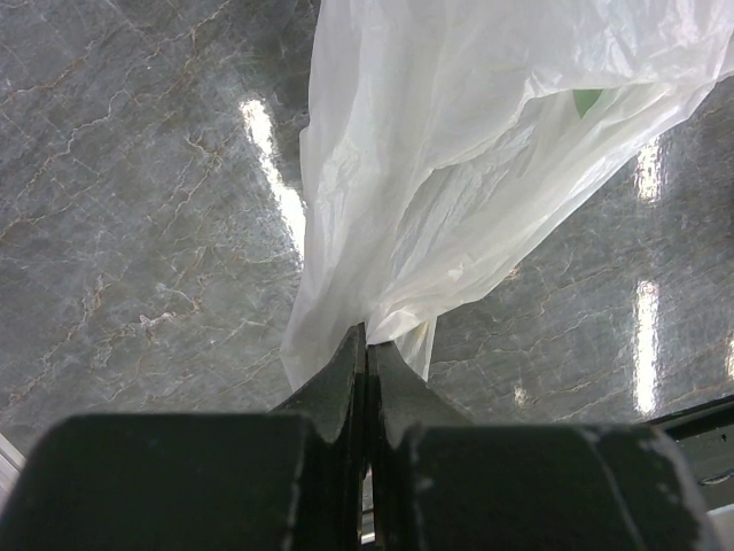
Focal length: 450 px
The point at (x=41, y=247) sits 9 inches from the camera.
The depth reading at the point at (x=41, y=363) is 11 inches.
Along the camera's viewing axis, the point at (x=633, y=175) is 10 inches out.
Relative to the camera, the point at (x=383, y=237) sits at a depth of 6 inches.
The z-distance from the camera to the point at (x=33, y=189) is 9 inches.
